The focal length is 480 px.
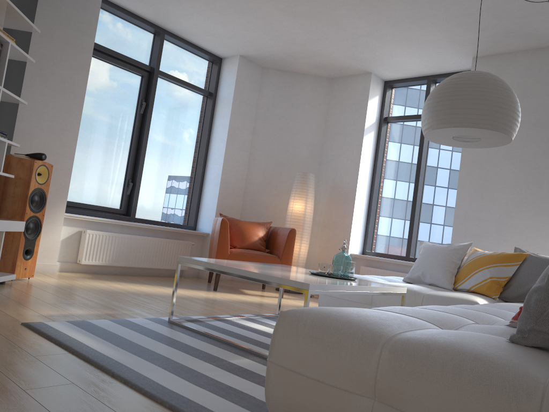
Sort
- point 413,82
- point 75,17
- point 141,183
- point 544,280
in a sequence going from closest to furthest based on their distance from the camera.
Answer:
point 544,280, point 75,17, point 141,183, point 413,82

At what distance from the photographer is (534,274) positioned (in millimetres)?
3644

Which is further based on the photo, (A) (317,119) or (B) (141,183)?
(A) (317,119)

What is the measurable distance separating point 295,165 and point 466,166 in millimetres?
2274

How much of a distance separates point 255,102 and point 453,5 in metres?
2.97

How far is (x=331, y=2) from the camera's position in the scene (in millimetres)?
4646

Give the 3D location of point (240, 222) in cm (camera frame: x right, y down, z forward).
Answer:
(-40, 19, 563)

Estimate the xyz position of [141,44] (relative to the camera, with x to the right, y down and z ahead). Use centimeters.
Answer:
(-161, -195, 576)

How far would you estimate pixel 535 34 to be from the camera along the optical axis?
469cm

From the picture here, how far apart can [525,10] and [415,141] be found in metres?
2.18

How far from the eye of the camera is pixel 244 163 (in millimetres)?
6523

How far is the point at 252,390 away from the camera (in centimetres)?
196

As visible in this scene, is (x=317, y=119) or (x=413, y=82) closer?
(x=413, y=82)

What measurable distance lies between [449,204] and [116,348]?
463 cm

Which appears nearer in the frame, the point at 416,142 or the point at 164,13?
the point at 164,13

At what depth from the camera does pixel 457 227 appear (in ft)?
17.2

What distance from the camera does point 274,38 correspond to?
5.67 meters

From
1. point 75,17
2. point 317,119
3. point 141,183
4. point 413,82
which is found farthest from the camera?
point 317,119

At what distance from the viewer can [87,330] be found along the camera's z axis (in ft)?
8.39

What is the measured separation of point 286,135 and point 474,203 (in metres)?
2.66

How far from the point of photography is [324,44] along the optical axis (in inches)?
221

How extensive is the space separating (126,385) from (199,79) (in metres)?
5.22

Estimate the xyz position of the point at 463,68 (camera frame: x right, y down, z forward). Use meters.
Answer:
(2.28, -1.66, 5.74)
